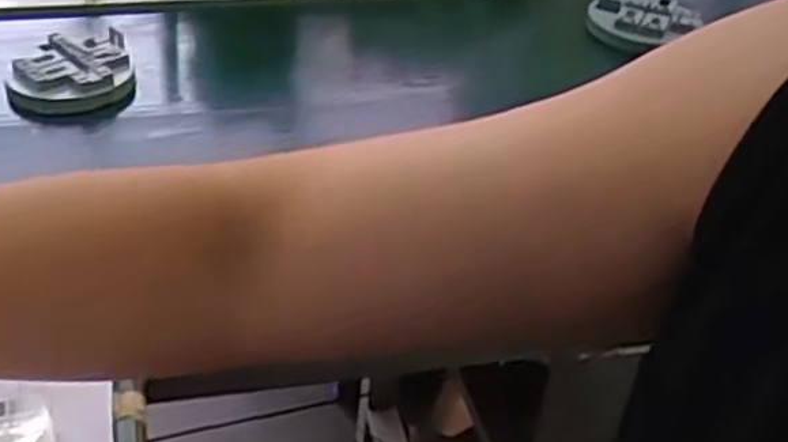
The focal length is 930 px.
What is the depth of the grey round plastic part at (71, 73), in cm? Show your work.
Edge pixels: (4, 80), (136, 80)
Physical size ≈ 10.7 cm
Size in the image = 136 - 4 = 132 px
Distance = focal length × physical size / size in the image = 930 × 10.7 / 132 = 75.4 cm
